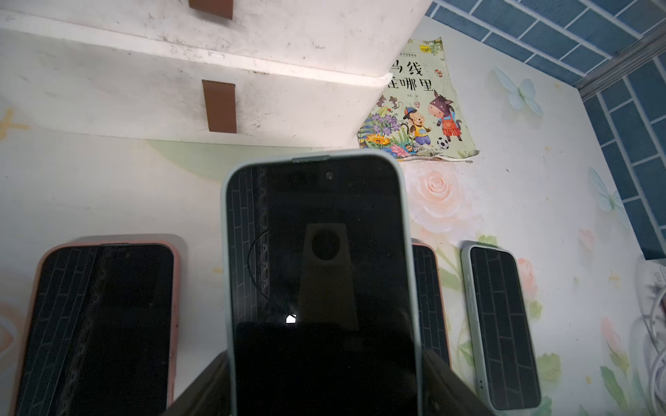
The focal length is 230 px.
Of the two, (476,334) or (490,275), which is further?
(490,275)

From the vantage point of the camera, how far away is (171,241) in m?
0.174

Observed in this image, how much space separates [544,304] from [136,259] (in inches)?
16.77

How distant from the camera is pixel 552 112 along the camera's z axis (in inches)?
17.33

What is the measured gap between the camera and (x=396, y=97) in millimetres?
299

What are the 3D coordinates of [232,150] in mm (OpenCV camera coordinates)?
(-84, -60, 209)

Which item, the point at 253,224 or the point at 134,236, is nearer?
the point at 253,224

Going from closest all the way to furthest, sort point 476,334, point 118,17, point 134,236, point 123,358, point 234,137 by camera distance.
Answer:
point 118,17, point 123,358, point 134,236, point 234,137, point 476,334

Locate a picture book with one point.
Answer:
[418, 118]

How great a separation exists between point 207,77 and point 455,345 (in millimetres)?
296

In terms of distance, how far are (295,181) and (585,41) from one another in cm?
71.6

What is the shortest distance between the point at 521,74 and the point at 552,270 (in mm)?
355

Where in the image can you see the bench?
[504, 187]

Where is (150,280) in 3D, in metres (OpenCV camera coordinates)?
(-0.117, 0.036, 0.157)

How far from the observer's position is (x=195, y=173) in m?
0.193

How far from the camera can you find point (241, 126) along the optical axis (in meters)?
0.193

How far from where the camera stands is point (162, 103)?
0.161 metres

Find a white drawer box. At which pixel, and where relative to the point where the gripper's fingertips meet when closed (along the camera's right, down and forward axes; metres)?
(143, 90), offset (-0.117, -0.131, 0.055)

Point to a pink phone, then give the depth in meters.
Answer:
(101, 324), 0.143 meters

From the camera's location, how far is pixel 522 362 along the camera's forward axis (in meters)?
0.236

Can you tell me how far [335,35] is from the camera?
14.6 centimetres
